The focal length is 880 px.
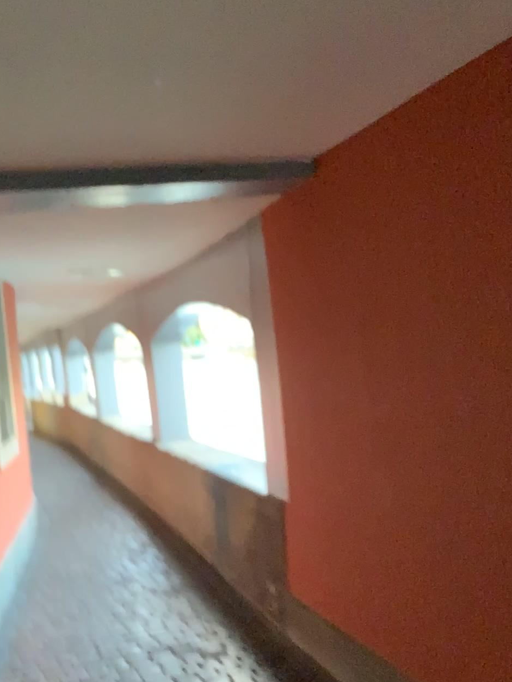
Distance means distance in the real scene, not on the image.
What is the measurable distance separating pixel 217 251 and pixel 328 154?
4.98 feet

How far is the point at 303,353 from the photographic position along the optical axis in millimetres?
3681

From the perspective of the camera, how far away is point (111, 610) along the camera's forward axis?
15.5ft

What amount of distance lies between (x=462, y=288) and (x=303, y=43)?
0.84 meters

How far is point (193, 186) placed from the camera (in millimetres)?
3154

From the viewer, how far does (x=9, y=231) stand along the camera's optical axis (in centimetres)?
359

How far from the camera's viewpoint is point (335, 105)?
2.58 m

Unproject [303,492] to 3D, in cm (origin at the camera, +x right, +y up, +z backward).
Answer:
(21, -66, -380)

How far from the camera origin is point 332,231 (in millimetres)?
3287

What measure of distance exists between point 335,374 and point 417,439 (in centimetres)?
63

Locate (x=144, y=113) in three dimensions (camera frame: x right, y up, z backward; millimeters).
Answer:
(-306, 623, -2420)

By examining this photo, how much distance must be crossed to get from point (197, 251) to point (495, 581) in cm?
260

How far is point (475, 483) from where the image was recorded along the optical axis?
250 centimetres

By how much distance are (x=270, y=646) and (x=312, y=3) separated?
306 cm

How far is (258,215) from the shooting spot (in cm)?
392

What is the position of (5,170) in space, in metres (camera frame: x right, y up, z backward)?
(-0.81, 0.55, -2.82)

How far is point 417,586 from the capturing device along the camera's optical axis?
9.42 ft
